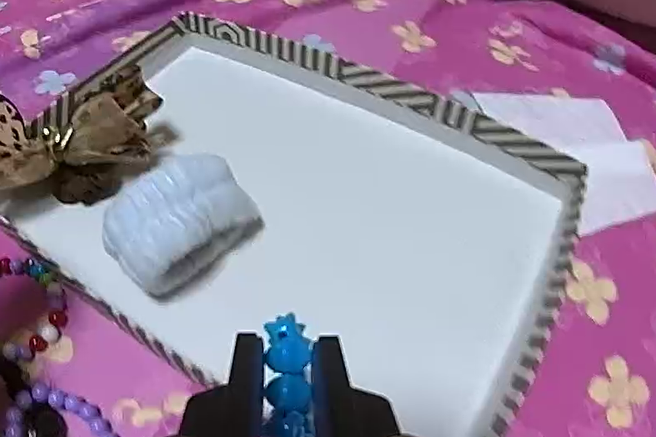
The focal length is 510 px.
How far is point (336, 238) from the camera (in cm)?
29.4
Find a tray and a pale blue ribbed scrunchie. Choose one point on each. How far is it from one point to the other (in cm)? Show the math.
Tray: pixel (544, 283), depth ≈ 25.5 cm
Pale blue ribbed scrunchie: pixel (182, 225), depth ≈ 24.8 cm
Offset in the image plane ≈ 19.8 cm
Depth offset = 25.5 − 24.8 = 0.7 cm
Straight-line distance = √(offset in the image plane² + depth offset²) = √(19.8² + 0.7²) = 19.8 cm
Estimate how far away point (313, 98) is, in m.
0.37
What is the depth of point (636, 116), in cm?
36.9
